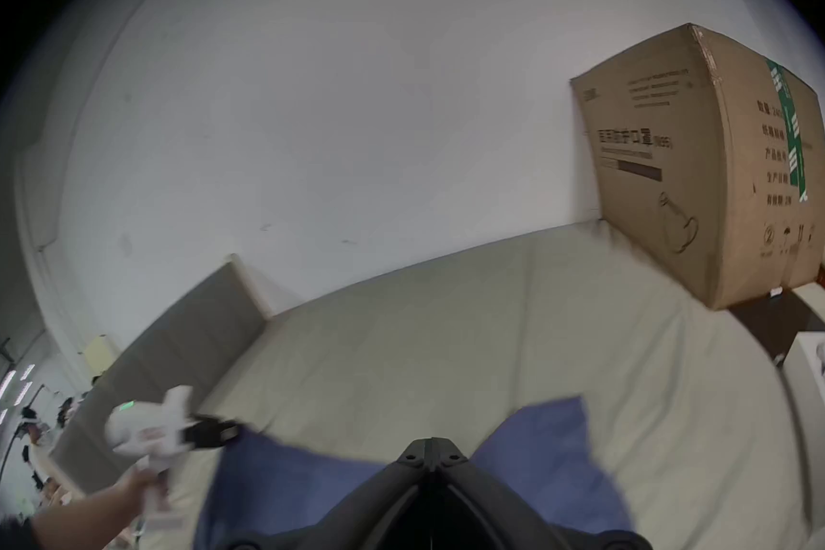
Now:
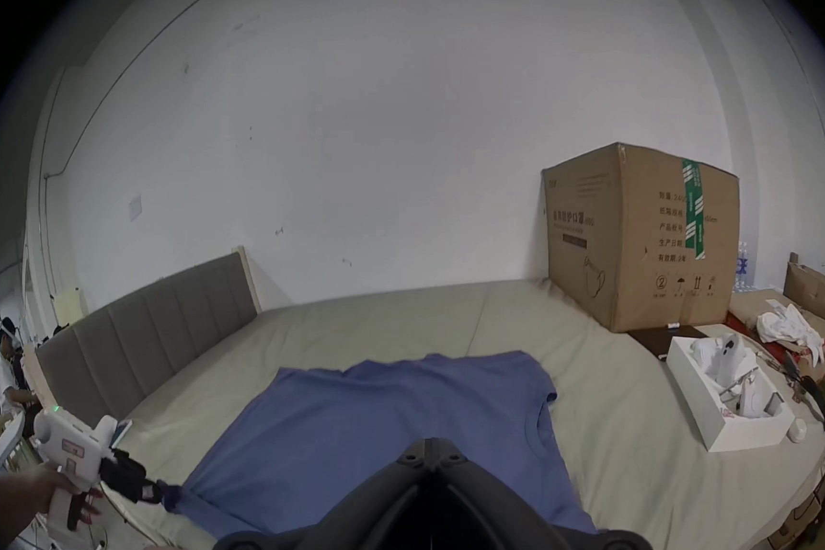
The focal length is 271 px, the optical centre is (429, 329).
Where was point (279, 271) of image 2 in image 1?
[279, 270]
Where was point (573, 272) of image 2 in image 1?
[642, 214]
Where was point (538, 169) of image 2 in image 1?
[565, 81]
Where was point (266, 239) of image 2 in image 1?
[255, 240]
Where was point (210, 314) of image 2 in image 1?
[214, 341]
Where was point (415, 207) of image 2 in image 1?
[414, 157]
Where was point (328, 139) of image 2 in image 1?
[287, 107]
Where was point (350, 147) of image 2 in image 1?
[315, 107]
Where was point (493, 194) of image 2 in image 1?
[512, 119]
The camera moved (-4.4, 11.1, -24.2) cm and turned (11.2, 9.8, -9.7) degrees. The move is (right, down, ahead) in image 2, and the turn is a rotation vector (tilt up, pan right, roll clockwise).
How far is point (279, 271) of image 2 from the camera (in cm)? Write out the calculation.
Same point in image 1: (279, 270)
Lens distortion: too large to triangulate
Estimated depth ≈ 125.4 cm
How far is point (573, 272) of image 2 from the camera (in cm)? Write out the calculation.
Same point in image 1: (642, 214)
Lens distortion: too large to triangulate
Estimated depth ≈ 87.6 cm
